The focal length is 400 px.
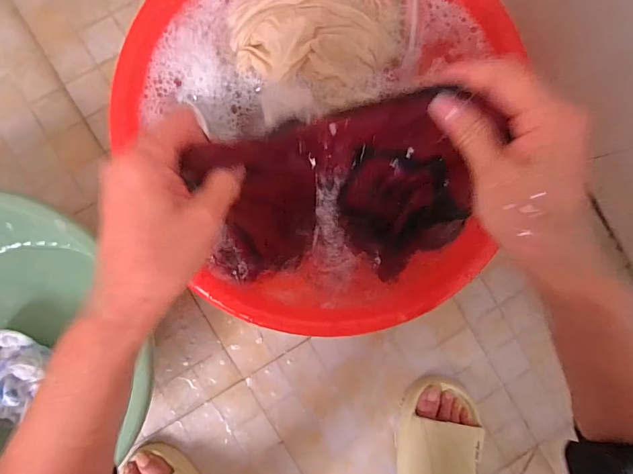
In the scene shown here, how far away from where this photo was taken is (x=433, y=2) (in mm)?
429

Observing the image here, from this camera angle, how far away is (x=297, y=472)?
1.787 feet

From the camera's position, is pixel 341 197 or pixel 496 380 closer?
pixel 341 197

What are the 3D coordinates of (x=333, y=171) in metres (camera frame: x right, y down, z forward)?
(0.012, -0.048, 0.291)

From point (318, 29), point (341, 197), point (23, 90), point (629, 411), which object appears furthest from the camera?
point (23, 90)

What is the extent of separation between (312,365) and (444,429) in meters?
0.185

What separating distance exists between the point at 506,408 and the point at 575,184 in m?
0.474

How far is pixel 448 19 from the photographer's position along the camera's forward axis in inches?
17.03

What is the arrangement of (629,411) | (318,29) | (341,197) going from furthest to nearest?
(318,29) → (341,197) → (629,411)

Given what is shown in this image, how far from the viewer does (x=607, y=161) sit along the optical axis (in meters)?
0.690

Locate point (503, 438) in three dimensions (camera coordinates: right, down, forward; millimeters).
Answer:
(262, 283, 561)

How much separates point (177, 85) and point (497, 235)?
344 mm

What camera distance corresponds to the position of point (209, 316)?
1.759 ft

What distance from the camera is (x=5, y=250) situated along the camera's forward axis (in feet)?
1.728

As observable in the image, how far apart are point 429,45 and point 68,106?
0.456 metres

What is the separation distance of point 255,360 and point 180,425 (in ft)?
0.436

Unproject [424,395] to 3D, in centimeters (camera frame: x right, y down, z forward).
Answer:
(14.4, 21.3, 53.5)

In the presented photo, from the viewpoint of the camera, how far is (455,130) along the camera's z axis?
0.740ft

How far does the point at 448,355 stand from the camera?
0.558 metres

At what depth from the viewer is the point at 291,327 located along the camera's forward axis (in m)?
0.405

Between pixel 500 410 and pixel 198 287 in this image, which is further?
pixel 500 410

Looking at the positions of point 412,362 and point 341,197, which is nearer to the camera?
point 341,197

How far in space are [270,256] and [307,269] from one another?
0.041 metres
